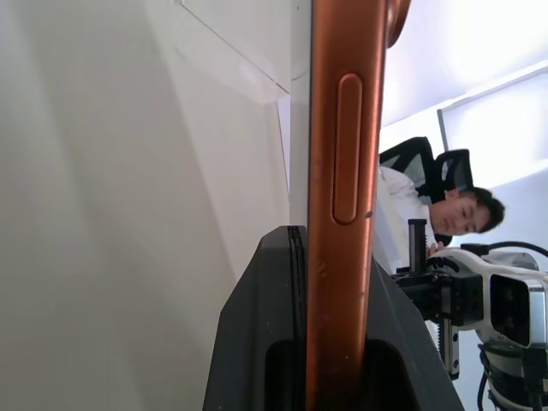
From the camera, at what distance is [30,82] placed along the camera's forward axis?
0.102 metres

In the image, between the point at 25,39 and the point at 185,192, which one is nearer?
the point at 25,39

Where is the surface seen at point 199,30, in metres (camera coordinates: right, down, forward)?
(-0.048, -0.114, 0.216)

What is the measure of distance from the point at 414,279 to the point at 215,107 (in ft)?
0.643

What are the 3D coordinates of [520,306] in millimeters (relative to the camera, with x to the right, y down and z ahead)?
(156, 64, 212)

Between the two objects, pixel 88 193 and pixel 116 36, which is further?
pixel 116 36

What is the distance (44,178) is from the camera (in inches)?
3.78

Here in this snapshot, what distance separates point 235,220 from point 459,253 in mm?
201

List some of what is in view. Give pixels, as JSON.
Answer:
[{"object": "white shirt", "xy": [403, 222]}, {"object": "black mesh office chair", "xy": [419, 163]}]

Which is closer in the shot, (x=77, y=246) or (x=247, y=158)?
(x=77, y=246)

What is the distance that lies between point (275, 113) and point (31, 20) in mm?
198

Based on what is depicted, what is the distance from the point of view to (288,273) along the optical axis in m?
0.070

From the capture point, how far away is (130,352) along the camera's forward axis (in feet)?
0.328

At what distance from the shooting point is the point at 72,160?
0.106 m

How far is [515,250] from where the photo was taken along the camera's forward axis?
0.312 metres

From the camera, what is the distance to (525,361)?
22.7cm

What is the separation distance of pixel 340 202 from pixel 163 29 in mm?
171

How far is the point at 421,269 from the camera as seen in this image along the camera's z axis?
0.276m
